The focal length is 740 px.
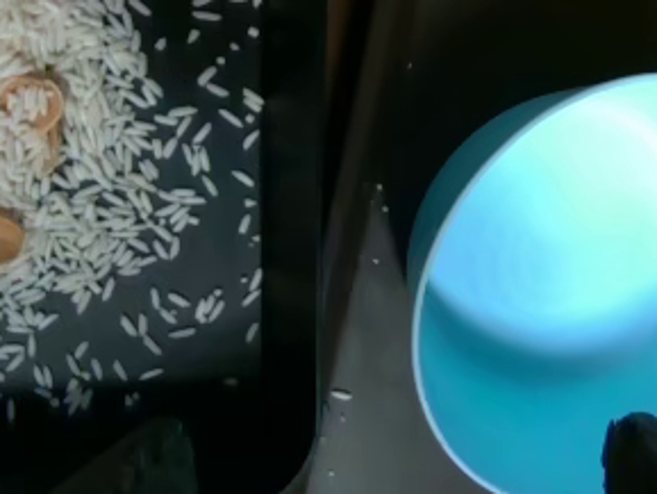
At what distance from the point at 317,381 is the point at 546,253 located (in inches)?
3.45

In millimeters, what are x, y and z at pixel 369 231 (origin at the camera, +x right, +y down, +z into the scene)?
(12, -5, 212)

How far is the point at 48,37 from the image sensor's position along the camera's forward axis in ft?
0.579

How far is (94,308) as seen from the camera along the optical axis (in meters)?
0.205

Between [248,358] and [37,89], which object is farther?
[248,358]

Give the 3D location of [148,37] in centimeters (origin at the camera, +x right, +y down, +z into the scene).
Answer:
(-4.4, -5.2, 18.4)

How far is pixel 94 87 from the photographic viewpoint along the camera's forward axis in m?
0.184

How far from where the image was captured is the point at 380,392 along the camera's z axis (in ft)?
0.760

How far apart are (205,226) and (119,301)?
3.1 centimetres

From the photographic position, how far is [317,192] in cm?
17.1

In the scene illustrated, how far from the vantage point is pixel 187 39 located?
0.609 feet

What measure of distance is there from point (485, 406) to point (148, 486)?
0.488 feet

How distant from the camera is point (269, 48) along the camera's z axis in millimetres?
188

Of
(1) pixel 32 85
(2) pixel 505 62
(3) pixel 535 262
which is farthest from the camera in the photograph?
(3) pixel 535 262

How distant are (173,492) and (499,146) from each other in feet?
0.375

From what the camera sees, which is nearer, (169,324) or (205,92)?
(205,92)

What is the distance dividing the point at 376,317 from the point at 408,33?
8.3 centimetres

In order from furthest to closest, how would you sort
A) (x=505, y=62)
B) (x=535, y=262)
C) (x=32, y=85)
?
(x=535, y=262) → (x=505, y=62) → (x=32, y=85)

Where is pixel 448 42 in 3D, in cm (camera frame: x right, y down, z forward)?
(3.3, -5.6, 19.8)

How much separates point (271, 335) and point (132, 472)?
0.135 m

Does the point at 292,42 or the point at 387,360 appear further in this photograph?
the point at 387,360

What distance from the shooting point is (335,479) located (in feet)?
0.785

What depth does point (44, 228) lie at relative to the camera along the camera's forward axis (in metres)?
0.194
